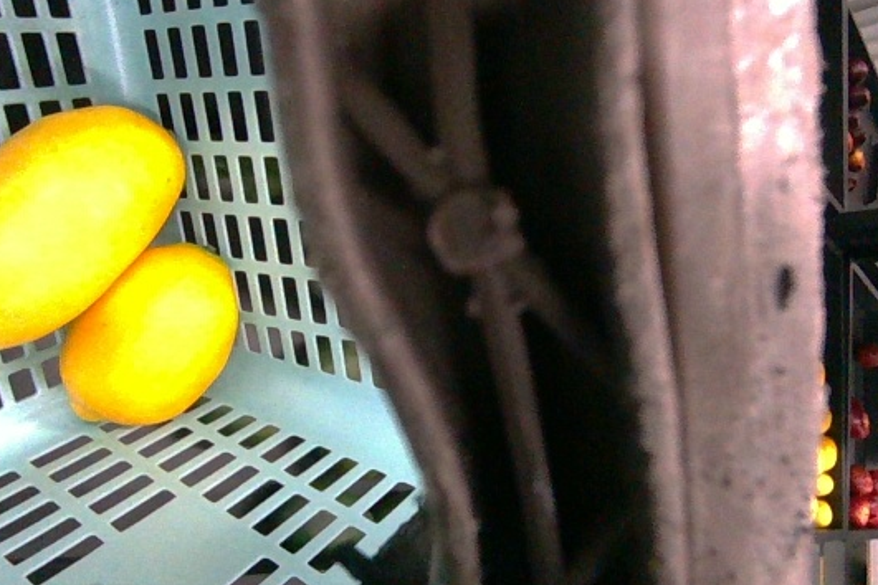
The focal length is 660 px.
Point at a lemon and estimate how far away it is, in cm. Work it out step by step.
Pixel: (151, 336)
Edges: (80, 415), (228, 268)
Apparent size = sqrt((228 - 80)**2 + (415 - 268)**2) = 209 px
Physical size ~ 8.8 cm
Depth = focal length * physical size / apparent size = 660 * 8.8 / 209 = 27.8 cm
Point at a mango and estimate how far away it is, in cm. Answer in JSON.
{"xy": [48, 228], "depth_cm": 22.8}
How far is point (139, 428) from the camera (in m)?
0.286
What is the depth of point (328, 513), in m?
0.247
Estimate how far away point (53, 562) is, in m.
0.222
